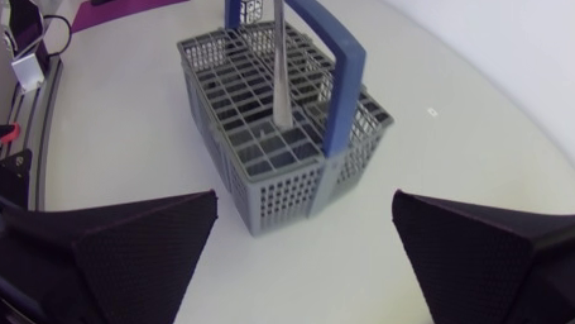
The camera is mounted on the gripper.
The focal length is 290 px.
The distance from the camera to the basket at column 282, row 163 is 22.0cm.
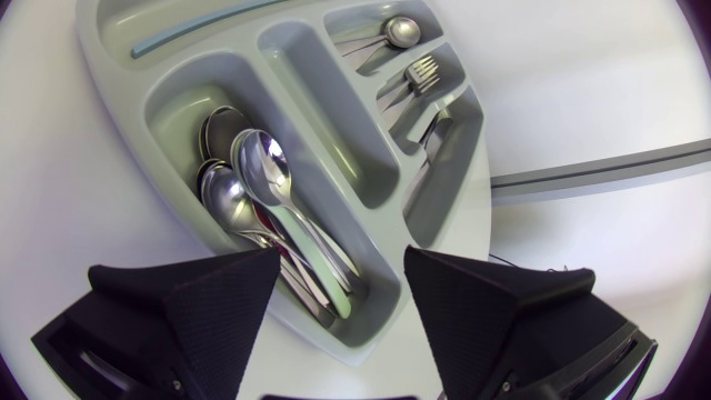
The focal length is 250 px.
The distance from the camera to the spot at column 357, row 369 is 17.5cm.
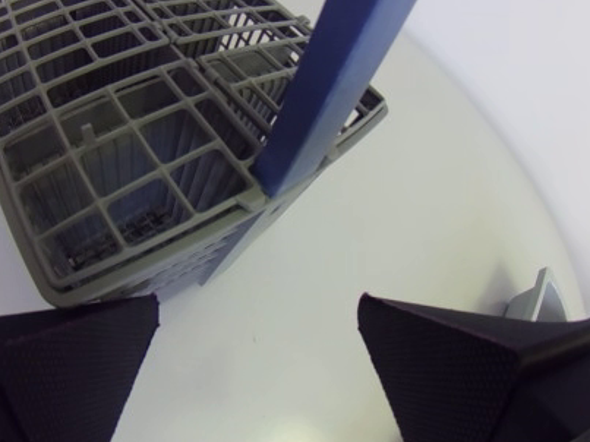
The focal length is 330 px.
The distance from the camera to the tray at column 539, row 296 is 26.2cm.
